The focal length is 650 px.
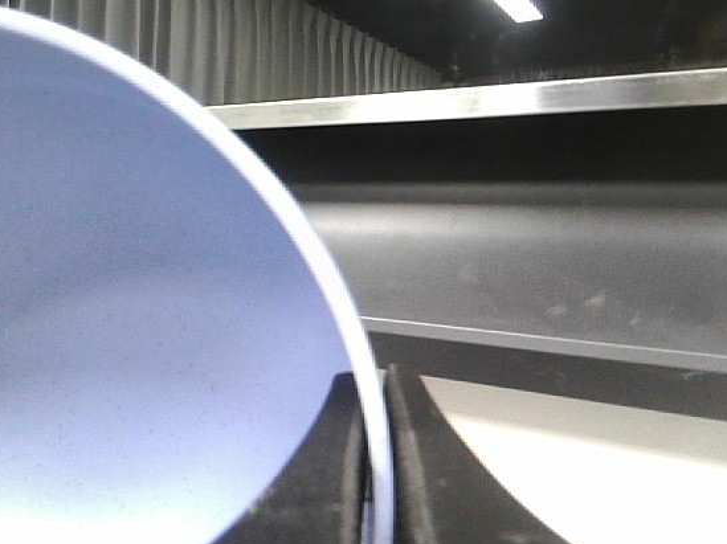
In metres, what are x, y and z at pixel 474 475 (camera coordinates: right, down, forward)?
(0.013, 0.025, 0.080)

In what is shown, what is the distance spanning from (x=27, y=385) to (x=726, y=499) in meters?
0.30

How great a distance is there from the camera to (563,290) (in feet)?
0.98

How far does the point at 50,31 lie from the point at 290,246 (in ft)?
0.18

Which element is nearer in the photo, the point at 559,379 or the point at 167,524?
the point at 167,524

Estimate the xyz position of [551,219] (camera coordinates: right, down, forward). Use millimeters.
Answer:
(91, -26, 311)

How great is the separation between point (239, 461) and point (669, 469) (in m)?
0.25

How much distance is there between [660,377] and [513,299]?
0.07 metres

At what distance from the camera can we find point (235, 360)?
5.79 inches

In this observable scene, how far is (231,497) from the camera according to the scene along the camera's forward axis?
14.8cm

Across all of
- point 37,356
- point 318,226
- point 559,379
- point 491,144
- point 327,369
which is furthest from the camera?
point 318,226

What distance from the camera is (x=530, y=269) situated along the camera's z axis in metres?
0.31

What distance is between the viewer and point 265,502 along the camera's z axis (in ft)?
0.25

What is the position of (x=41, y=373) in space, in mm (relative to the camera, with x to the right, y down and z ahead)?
(-75, 24, 156)

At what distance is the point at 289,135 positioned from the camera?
36.1cm

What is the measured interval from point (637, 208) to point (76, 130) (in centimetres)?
24.5

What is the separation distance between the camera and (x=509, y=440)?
1.156ft

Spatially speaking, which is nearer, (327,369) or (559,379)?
(327,369)

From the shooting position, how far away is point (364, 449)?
9.0cm

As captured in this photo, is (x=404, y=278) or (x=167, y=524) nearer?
(x=167, y=524)

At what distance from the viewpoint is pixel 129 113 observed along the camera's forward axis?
0.12m

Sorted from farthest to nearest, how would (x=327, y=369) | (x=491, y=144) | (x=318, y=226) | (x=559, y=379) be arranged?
(x=318, y=226) → (x=491, y=144) → (x=559, y=379) → (x=327, y=369)

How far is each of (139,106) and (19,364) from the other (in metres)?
0.07
